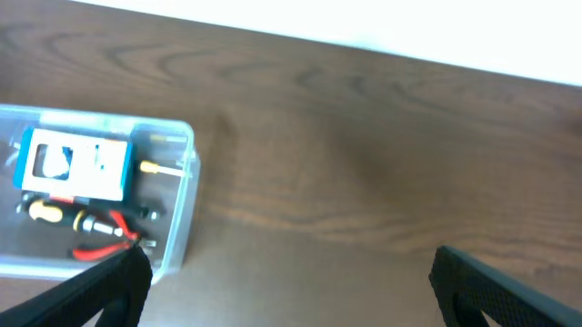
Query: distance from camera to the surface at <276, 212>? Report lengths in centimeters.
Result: 42.8 centimeters
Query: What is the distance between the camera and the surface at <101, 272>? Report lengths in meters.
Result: 0.072 meters
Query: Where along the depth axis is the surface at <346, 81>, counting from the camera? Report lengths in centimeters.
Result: 51.9 centimeters
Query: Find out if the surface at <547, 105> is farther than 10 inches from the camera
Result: yes
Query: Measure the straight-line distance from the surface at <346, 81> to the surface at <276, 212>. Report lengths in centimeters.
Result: 26.2 centimeters
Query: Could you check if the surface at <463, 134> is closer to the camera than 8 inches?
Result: no
